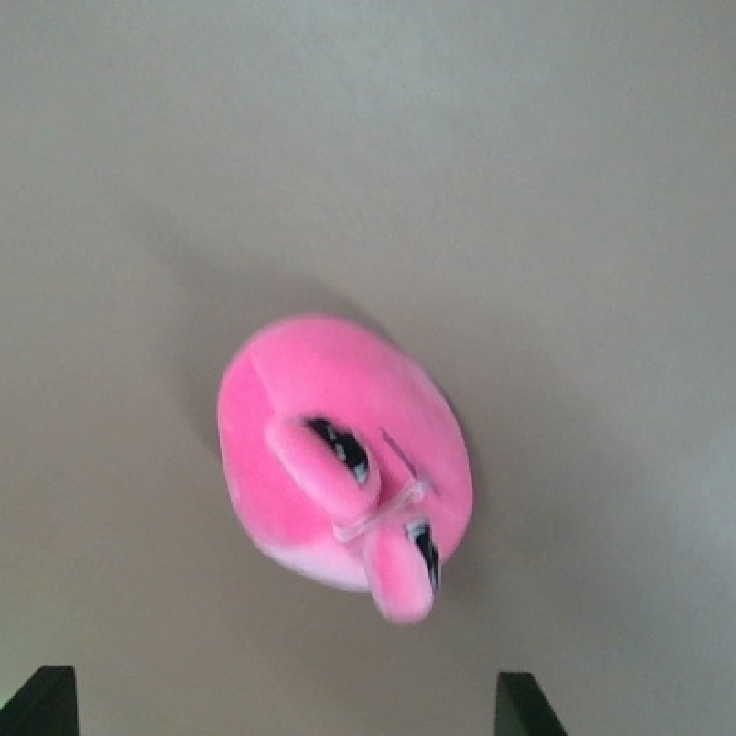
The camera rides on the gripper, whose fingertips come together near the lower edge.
Relative to the gripper, the toy near (341, 454) is on the right.
Along the gripper's pointing direction, the toy near (341, 454) lies ahead of the fingertips by 7.1 in.
